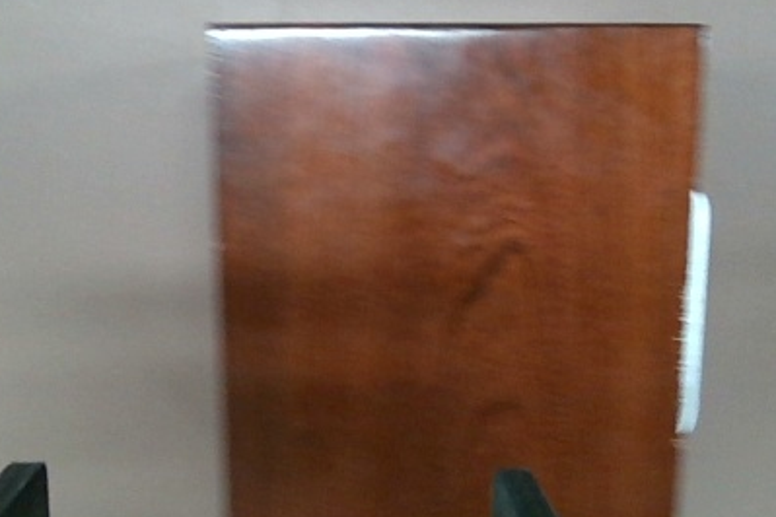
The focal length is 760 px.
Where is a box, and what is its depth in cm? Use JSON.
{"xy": [458, 331], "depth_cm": 40.4}
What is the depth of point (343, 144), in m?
0.388
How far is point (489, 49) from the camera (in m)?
0.385
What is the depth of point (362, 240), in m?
0.395
